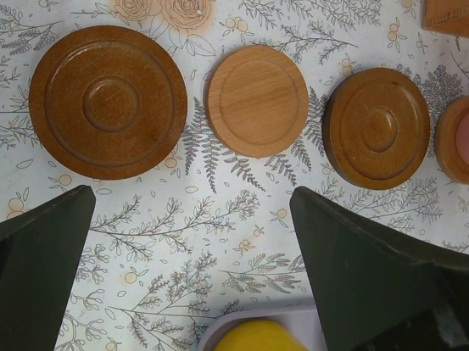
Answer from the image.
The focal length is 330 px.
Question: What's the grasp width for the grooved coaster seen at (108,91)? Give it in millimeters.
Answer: 107 mm

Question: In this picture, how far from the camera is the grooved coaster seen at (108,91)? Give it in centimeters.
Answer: 23.5 cm

